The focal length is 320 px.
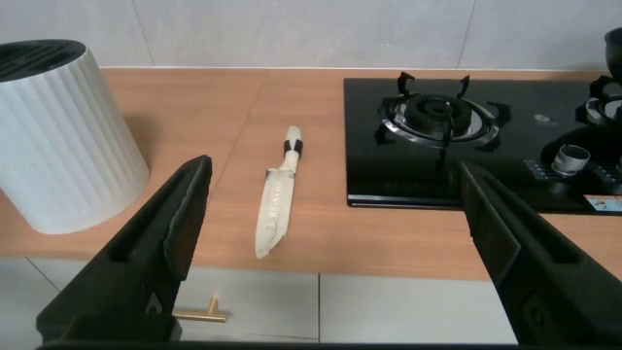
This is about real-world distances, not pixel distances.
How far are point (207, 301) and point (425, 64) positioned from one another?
69.1 centimetres

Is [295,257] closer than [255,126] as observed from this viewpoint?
Yes

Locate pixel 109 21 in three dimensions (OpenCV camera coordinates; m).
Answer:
(-0.482, -0.364, 0.766)

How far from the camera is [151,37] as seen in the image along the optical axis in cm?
78.3

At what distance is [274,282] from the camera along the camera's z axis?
393mm

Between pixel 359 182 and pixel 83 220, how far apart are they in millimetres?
354

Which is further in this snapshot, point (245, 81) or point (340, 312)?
point (245, 81)

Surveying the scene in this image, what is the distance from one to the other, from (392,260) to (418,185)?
12.9 centimetres

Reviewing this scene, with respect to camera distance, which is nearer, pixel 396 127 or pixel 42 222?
pixel 42 222

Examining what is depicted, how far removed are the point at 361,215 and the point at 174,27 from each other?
0.66 meters

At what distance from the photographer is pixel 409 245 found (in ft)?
1.21

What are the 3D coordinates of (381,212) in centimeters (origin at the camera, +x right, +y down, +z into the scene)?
(9.1, 5.0, 40.6)

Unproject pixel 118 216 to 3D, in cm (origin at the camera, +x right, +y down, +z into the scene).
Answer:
(-25.1, 5.6, 41.7)

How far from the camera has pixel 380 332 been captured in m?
0.50

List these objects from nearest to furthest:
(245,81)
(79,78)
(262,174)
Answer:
(79,78)
(262,174)
(245,81)

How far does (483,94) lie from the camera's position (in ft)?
2.06

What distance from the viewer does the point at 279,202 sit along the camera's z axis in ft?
1.34

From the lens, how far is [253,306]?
1.473 ft

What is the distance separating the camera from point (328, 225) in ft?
1.29

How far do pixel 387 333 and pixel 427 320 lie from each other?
3.37 inches

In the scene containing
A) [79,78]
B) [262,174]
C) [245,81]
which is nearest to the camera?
[79,78]

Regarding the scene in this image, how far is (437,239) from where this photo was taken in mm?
376

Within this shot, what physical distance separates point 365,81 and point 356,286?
17.93 inches
